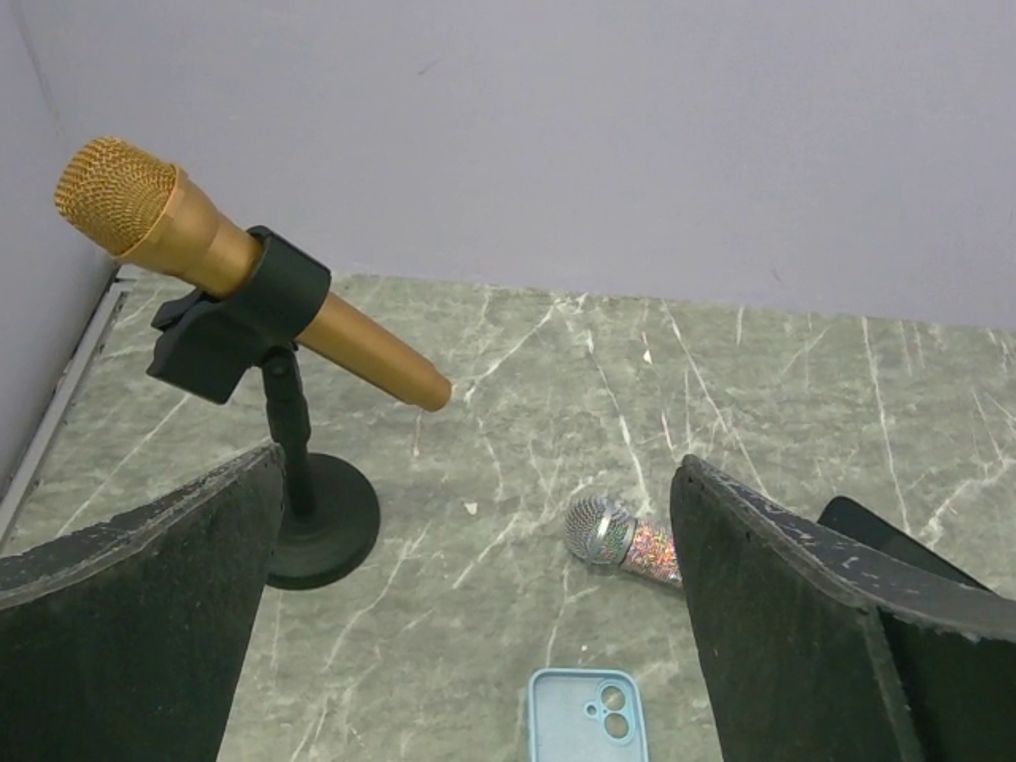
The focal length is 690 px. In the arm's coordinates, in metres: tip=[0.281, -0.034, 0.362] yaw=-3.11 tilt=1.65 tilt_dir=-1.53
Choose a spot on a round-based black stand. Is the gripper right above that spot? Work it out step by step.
Round-based black stand: at (227, 337)
Where the gripper would land: below the image
Error right in the image ≈ -0.116 m
Error up in the image ≈ 0.161 m
Image right, in the arm's axes = (cos(yaw), sin(yaw)) = (cos(-3.11), sin(-3.11)) = (-1.000, -0.032)
Image up, in the arm's axes = (-sin(yaw), cos(yaw)) = (0.032, -1.000)
Move = error right * image right + error up * image up = -0.116 * (-1.000, -0.032) + 0.161 * (0.032, -1.000) = (0.121, -0.157) m
Goal = tip + move = (0.281, -0.034) + (0.121, -0.157) = (0.402, -0.191) m
Distance to move = sqrt(0.121^2 + (-0.157)^2) = 0.198 m
Lined up (within 0.02 m)? 0.198 >= 0.02, so no
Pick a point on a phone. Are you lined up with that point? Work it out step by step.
Phone: at (588, 729)
Where the gripper would land: below the image
Error right in the image ≈ 0.114 m
Error up in the image ≈ 0.053 m
Image right, in the arm's axes = (cos(yaw), sin(yaw)) = (cos(-3.11), sin(-3.11)) = (-1.000, -0.032)
Image up, in the arm's axes = (-sin(yaw), cos(yaw)) = (0.032, -1.000)
Move = error right * image right + error up * image up = 0.114 * (-1.000, -0.032) + 0.053 * (0.032, -1.000) = (-0.112, -0.057) m
Goal = tip + move = (0.281, -0.034) + (-0.112, -0.057) = (0.169, -0.091) m
Distance to move = sqrt((-0.112)^2 + (-0.057)^2) = 0.126 m
Lined up (within 0.02 m)? 0.126 >= 0.02, so no
